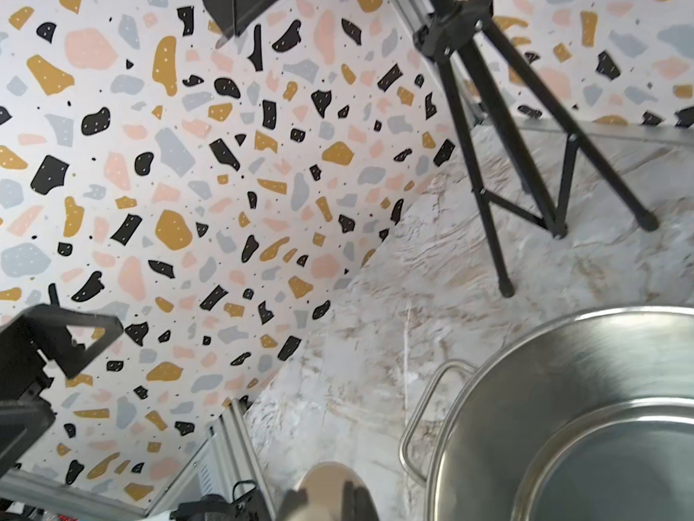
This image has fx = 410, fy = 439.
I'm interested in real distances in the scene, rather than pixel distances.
how far apart point x=313, y=250 and point x=693, y=385

roughly 58.9 cm

What's the depth to point x=660, y=132?

57.4 cm or so.

Depth to point x=693, y=385, please.

About 34.4 cm from the camera.

Find the depth of point x=629, y=489.

Depth: 37.0 cm.

Let me know the depth of point x=664, y=196.

Around 50.6 cm.

Compared with point x=149, y=160, is point x=313, y=250 closer to the camera? Return a boolean.

false

